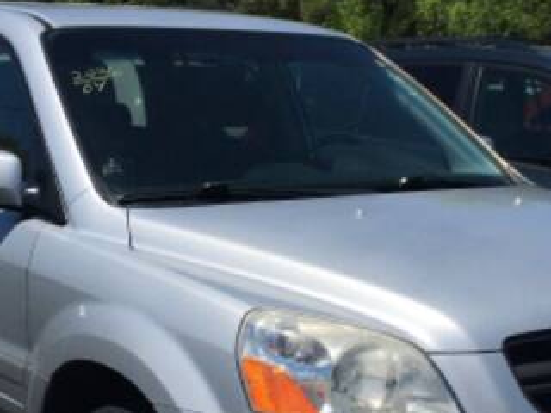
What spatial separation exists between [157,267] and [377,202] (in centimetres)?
78

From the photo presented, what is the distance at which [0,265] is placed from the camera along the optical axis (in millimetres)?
3592

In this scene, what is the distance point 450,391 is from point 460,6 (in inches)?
1235

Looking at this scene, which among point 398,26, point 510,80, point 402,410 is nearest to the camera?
point 402,410

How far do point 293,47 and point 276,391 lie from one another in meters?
1.93

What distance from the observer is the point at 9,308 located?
3550 mm

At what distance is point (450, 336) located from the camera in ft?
8.79

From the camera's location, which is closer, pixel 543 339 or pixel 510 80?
pixel 543 339

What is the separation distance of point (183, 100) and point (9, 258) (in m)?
0.74

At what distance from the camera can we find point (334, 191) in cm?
364

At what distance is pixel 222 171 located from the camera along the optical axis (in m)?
3.64

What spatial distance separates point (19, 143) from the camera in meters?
3.77

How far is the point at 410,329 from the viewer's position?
8.81 ft

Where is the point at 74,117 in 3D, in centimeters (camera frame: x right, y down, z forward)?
(-59, -26, 358)

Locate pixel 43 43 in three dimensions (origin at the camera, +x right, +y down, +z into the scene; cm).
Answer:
(-72, -51, 380)

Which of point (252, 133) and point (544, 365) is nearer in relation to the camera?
point (544, 365)

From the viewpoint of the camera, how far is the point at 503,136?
6002mm

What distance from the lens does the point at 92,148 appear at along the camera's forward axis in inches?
138

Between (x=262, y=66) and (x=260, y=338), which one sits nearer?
(x=260, y=338)

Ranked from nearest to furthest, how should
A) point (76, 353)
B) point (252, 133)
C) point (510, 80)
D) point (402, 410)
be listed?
point (402, 410), point (76, 353), point (252, 133), point (510, 80)

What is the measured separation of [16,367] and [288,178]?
100 centimetres

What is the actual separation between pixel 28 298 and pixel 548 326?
1499mm

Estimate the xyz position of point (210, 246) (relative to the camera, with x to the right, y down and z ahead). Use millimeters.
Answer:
(-166, 104, 3090)
